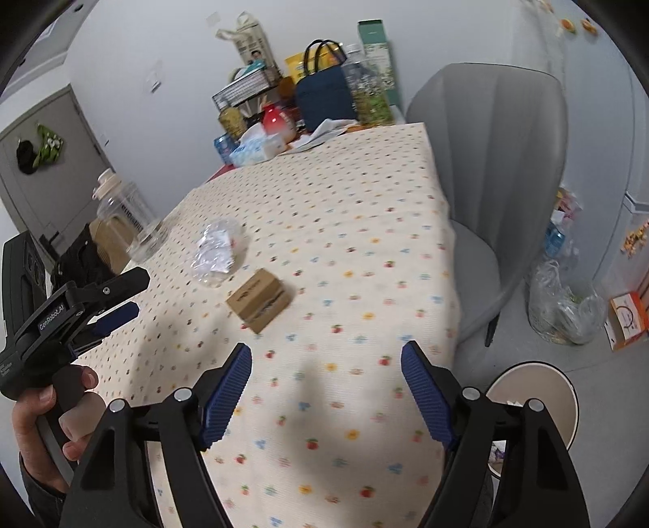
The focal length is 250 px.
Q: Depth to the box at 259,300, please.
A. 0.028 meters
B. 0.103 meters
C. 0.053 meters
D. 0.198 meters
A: D. 0.198 meters
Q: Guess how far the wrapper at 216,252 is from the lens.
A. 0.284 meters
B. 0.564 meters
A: A. 0.284 meters
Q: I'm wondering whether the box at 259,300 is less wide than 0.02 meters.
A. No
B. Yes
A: A. No
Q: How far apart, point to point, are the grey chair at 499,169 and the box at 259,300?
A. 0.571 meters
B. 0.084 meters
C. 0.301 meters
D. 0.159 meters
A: A. 0.571 meters
